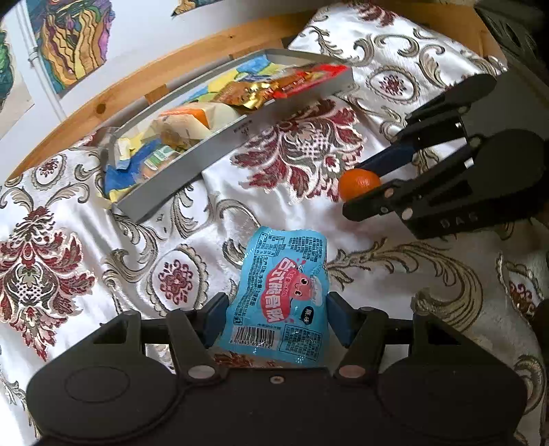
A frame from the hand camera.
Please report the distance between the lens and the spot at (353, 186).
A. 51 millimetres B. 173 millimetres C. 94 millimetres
B.
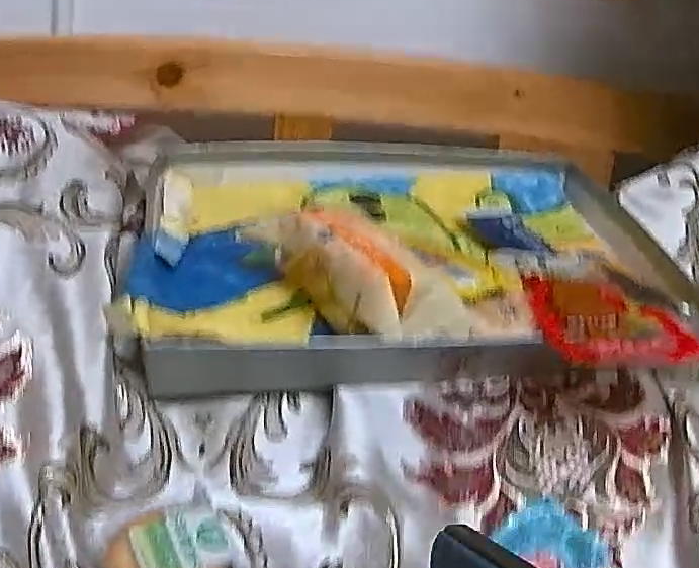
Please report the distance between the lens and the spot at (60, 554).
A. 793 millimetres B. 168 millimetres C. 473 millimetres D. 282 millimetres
D.
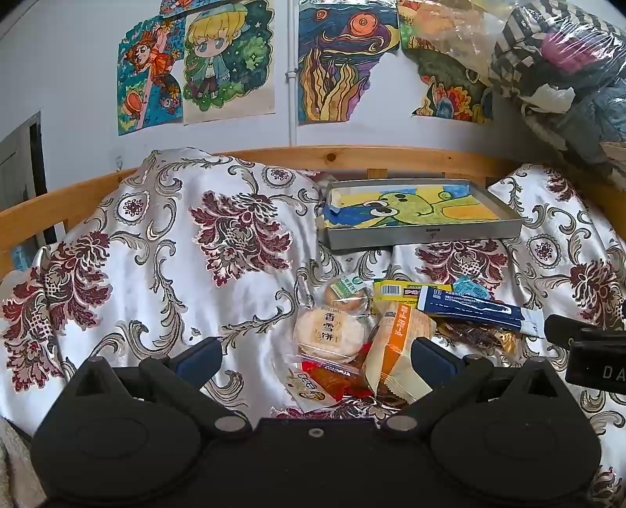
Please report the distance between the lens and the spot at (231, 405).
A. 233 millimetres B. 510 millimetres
A.
